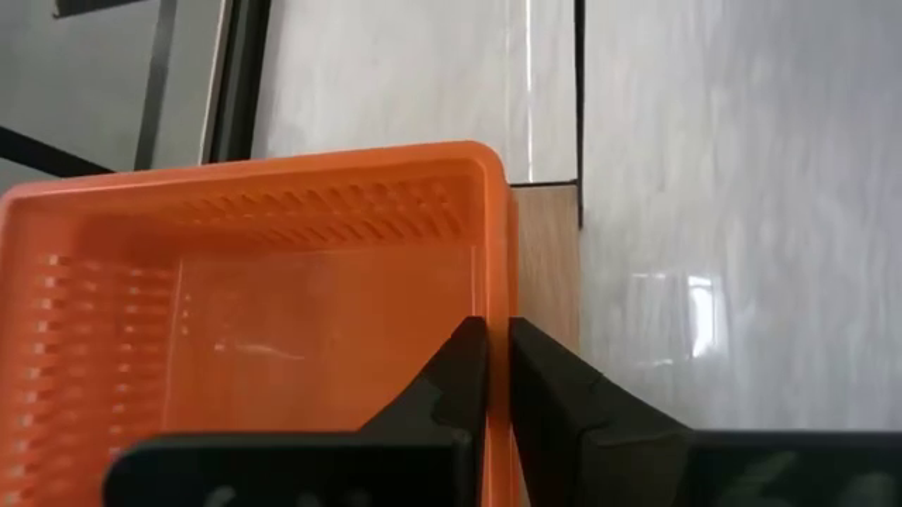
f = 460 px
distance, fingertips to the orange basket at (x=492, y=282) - 16 millimetres
